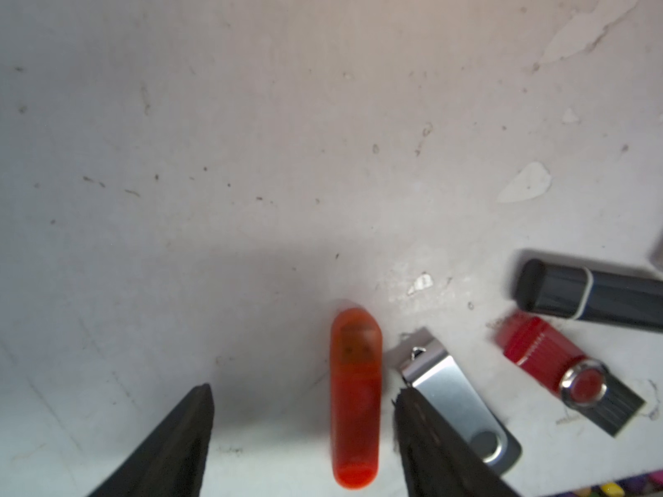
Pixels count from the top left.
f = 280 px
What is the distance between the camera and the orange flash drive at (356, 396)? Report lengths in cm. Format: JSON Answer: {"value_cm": 9.3}
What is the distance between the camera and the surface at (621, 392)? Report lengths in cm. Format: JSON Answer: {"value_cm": 10.8}
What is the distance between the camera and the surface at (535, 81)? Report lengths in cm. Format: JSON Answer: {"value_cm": 9.2}
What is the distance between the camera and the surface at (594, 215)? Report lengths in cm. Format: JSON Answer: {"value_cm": 10.4}
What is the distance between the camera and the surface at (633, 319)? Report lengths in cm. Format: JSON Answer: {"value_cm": 10.4}
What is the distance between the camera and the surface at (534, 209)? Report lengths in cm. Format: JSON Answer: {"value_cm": 10.1}
